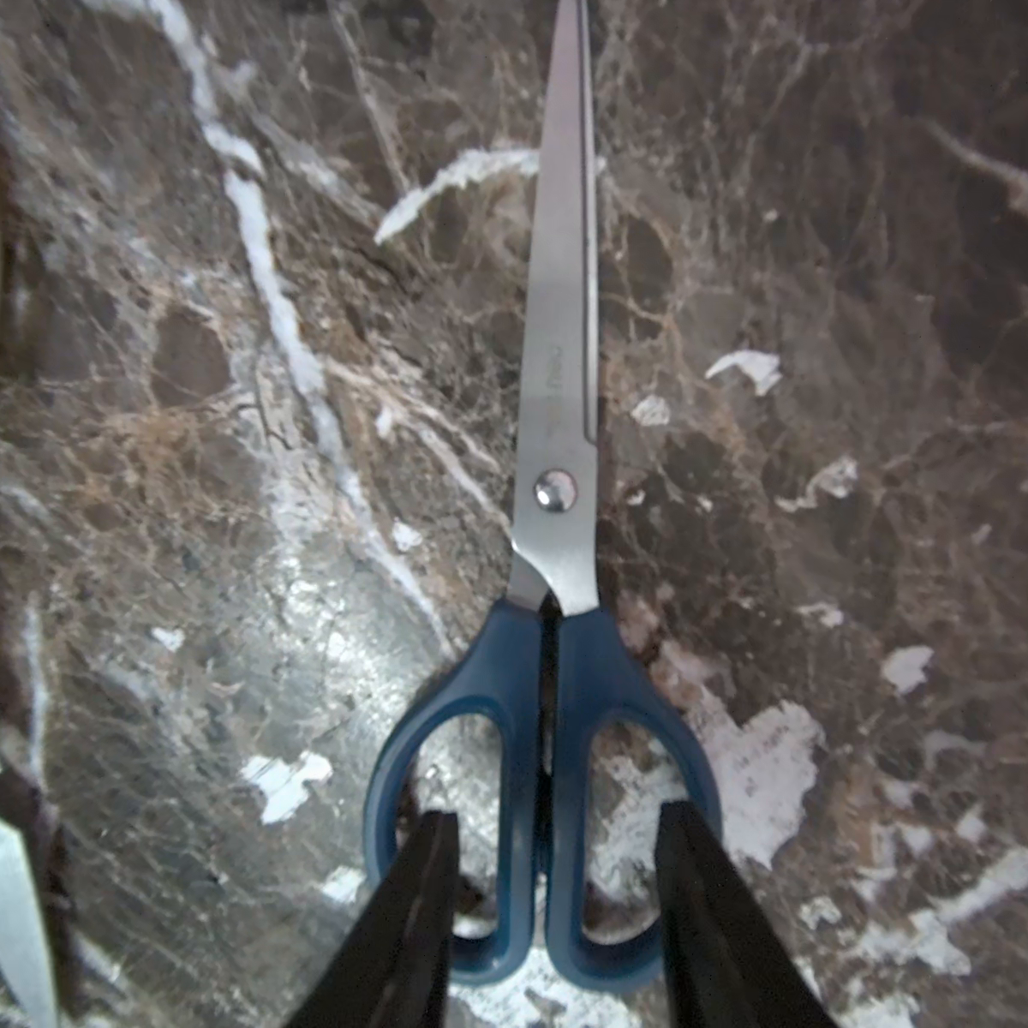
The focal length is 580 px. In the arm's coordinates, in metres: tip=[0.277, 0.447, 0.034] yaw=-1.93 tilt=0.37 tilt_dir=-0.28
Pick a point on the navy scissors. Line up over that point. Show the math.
Navy scissors: pixel (555, 499)
Going straight down, the gripper lands at: (575, 799)
Gap right in the picture ≈ -0.005 m
Gap up in the picture ≈ 0.053 m
Picture right, in the arm's axes = (cos(yaw), sin(yaw)) = (cos(-1.93), sin(-1.93)) = (-0.352, -0.936)
Picture up, in the arm's axes = (-sin(yaw), cos(yaw)) = (0.936, -0.352)
Move = gap right × picture right + gap up × picture up = -0.005 × (-0.352, -0.936) + 0.053 × (0.936, -0.352) = (0.051, -0.014) m
Goal = tip + move = (0.277, 0.447) + (0.051, -0.014) = (0.328, 0.433) m
Distance to move = √(0.051² + (-0.014)²) = 0.053 m
Lined up already (within 0.02 m)? 0.053 ≥ 0.02, so no
